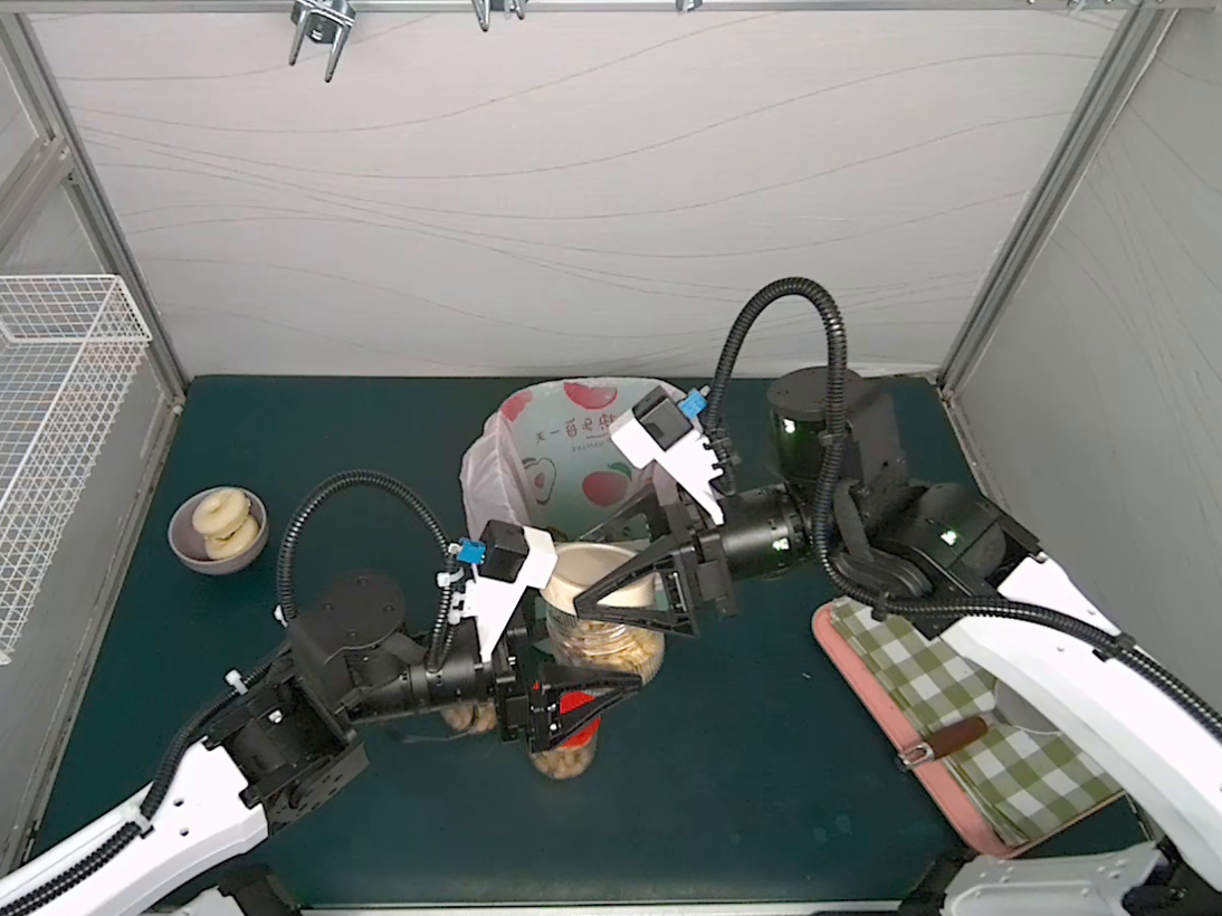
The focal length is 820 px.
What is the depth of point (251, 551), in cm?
97.6
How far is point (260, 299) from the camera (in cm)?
115.9
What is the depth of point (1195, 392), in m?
0.829
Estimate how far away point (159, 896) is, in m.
0.480
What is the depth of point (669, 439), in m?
0.526
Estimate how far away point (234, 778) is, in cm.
50.1
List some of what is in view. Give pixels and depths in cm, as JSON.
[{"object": "grey bowl with buns", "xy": [216, 530], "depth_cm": 98.3}]
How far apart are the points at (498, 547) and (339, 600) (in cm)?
10.5
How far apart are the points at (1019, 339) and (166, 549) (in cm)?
115.2
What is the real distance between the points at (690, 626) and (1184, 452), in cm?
66.3
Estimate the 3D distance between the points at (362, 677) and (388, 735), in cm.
10.9
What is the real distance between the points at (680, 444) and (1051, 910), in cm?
40.3
